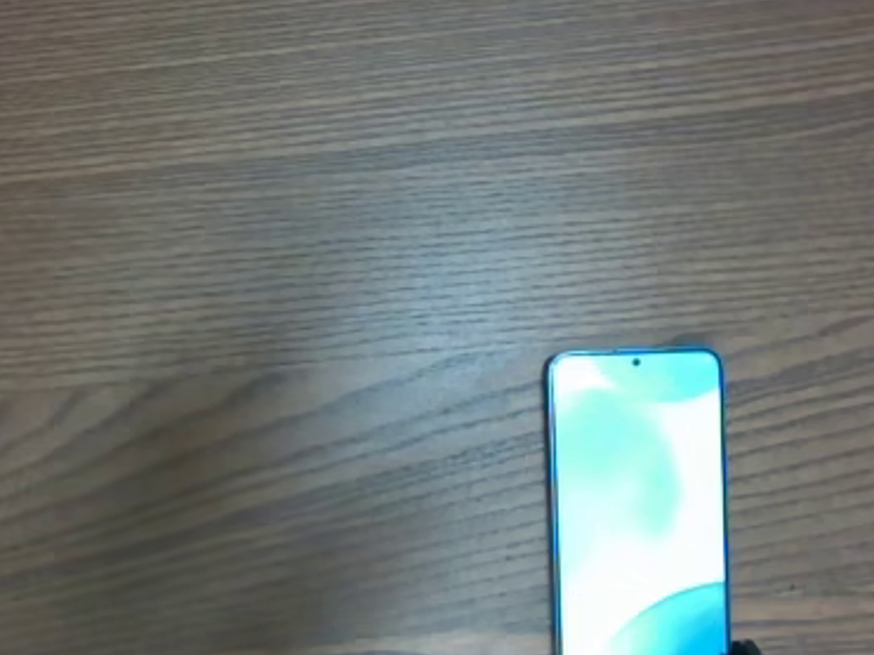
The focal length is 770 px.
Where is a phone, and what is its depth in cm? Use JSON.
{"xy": [634, 399], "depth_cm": 32.5}
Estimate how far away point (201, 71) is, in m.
0.325
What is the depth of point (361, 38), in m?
0.327
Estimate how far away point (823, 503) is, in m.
0.338
